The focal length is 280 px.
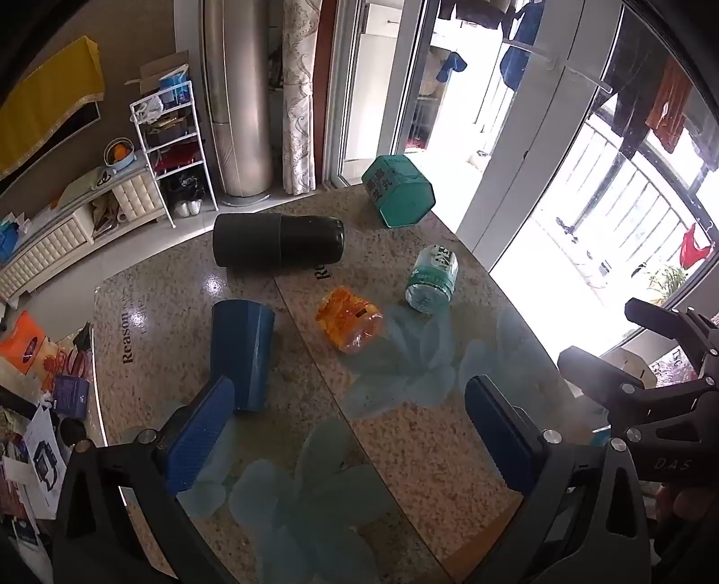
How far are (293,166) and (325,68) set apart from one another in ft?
1.981

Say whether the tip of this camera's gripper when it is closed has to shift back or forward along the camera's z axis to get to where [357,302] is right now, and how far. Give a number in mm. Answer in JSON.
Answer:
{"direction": "forward", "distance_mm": 173}

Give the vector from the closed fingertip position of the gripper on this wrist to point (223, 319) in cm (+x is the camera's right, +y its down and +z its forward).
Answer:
(-13.8, -1.3, 13.9)

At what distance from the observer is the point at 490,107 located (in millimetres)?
1705

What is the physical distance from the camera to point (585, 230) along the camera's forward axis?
5.273 ft

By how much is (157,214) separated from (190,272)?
4.698ft

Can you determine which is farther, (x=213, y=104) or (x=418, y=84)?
(x=213, y=104)

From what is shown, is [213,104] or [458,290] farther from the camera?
[213,104]

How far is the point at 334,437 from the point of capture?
0.925ft

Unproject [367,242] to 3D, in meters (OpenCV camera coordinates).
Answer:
(0.023, -0.091, 0.442)

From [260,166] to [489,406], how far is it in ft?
5.548

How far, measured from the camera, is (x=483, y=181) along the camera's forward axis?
68.2cm

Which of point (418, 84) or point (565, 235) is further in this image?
point (565, 235)

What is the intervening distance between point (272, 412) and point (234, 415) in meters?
0.046

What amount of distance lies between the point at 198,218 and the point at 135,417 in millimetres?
1529

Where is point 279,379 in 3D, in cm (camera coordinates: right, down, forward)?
(-8.9, 9.6, 31.1)

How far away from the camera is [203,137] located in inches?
47.26

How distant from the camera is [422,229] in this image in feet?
1.560

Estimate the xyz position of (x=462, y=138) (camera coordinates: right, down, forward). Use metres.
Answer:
(0.897, -1.330, 1.879)

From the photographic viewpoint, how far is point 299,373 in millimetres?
319

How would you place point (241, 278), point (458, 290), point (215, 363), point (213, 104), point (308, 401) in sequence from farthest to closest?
point (213, 104) > point (458, 290) > point (241, 278) > point (308, 401) > point (215, 363)

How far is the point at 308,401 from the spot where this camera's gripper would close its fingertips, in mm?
197

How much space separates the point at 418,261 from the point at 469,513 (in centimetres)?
34.6

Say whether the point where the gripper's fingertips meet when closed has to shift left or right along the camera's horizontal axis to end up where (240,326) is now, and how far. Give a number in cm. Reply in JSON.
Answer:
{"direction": "left", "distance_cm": 11.7}

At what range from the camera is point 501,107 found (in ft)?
5.566

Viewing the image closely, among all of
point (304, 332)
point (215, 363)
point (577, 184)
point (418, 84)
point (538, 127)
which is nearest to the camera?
point (215, 363)

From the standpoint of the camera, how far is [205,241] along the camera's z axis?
0.410 metres
